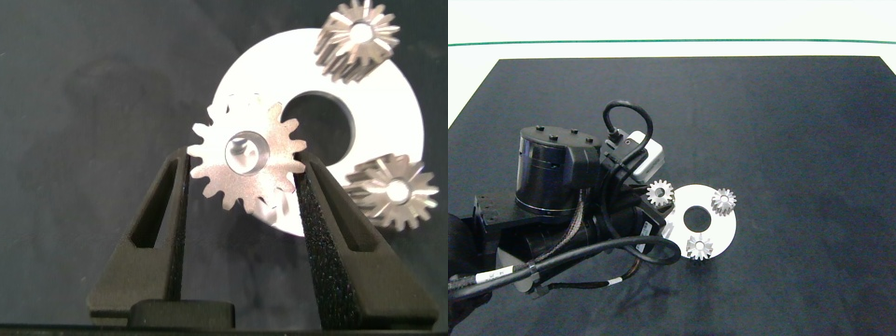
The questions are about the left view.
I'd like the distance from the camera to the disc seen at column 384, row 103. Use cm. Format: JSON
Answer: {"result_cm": 20.5}
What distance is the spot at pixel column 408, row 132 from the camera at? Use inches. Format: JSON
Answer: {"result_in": 8.1}
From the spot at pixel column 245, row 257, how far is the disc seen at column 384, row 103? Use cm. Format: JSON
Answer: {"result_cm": 13.8}
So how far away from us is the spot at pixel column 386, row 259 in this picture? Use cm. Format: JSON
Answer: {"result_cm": 7.4}
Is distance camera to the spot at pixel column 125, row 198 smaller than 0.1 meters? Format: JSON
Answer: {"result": false}
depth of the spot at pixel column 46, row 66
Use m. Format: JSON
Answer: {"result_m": 0.204}
